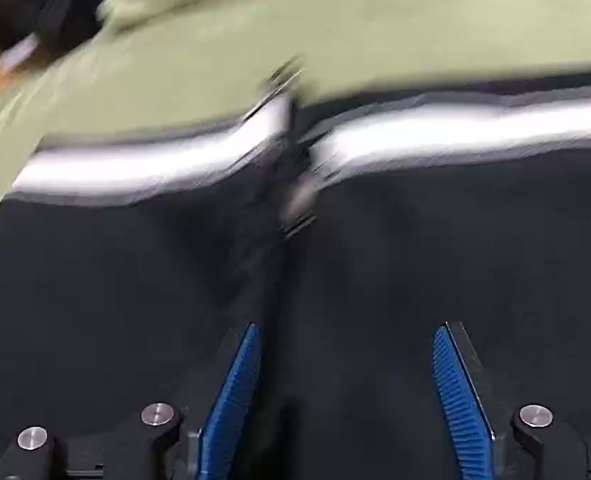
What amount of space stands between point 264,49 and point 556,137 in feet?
1.094

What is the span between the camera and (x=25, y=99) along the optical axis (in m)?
0.688

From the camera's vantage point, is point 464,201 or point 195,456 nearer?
point 195,456

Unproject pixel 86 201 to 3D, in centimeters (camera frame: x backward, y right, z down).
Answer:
(-25.1, -13.1, -2.2)

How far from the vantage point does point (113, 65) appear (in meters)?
0.614

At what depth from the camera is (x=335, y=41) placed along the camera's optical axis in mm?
398

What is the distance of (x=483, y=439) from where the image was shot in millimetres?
68

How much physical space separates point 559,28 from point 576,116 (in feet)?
0.687

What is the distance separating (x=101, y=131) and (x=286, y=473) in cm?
39.3

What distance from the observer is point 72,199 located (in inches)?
10.14

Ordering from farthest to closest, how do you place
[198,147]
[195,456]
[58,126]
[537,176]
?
[58,126]
[198,147]
[537,176]
[195,456]

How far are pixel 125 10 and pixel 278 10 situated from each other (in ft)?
1.455

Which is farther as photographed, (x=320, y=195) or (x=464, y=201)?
(x=320, y=195)

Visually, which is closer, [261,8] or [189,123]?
[189,123]

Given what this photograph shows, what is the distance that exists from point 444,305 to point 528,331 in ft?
0.107

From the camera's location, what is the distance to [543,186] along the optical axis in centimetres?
17.3

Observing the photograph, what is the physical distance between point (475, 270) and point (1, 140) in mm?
688

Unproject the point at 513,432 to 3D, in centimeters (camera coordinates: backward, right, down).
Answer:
(-6.7, 3.9, 3.6)

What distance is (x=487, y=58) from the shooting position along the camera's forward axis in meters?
0.306

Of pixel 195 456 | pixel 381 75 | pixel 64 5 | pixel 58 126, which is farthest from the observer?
pixel 64 5

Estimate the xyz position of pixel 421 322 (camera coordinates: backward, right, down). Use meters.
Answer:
(-0.151, 0.045, 0.030)

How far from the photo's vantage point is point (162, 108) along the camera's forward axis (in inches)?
15.67

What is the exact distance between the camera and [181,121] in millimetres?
360
